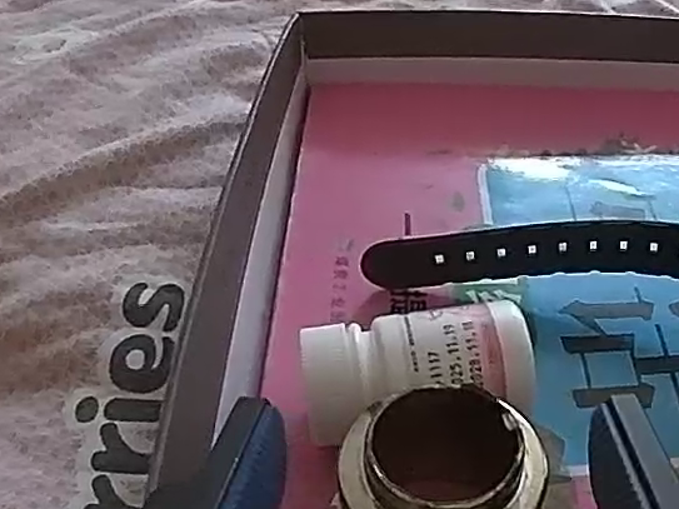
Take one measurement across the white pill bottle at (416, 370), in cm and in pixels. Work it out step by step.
Real size ≈ 4.6 cm
Edges: (305, 389), (532, 351)
Size in pixels = √((532 - 305)² + (389 - 351)²) = 230 px
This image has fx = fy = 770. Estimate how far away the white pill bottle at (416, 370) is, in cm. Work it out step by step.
Depth = focal length × real size / size in pixels = 770 × 4.6 / 230 = 15.4 cm
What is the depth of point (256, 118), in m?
0.210
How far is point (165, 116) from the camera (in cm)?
25.6
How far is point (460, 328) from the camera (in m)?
0.154
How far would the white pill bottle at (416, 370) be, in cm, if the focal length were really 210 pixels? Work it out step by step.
Depth = focal length × real size / size in pixels = 210 × 4.6 / 230 = 4.2 cm
